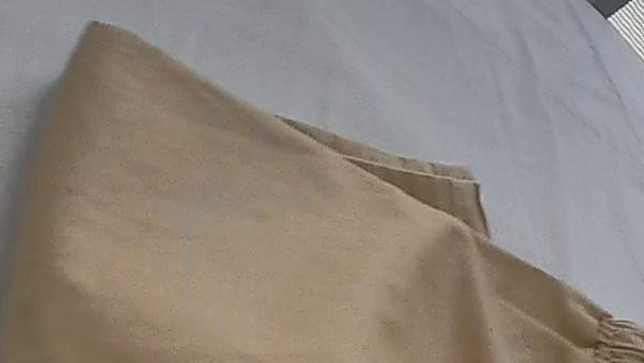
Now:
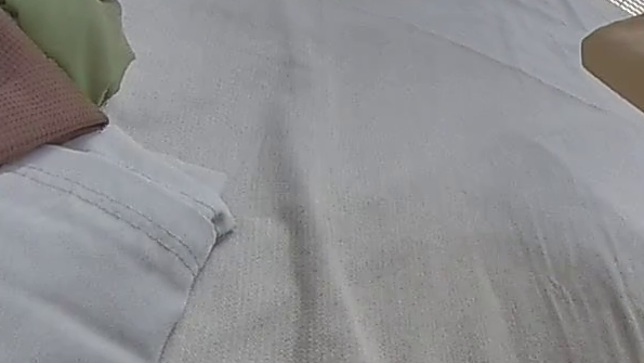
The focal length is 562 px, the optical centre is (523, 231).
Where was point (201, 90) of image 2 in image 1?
out of view
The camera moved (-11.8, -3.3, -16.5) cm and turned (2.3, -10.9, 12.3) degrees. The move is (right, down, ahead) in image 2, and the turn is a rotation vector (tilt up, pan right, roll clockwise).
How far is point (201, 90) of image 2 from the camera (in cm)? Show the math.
In image 1: out of view, so can't triangulate
Estimated depth: about 29.0 cm
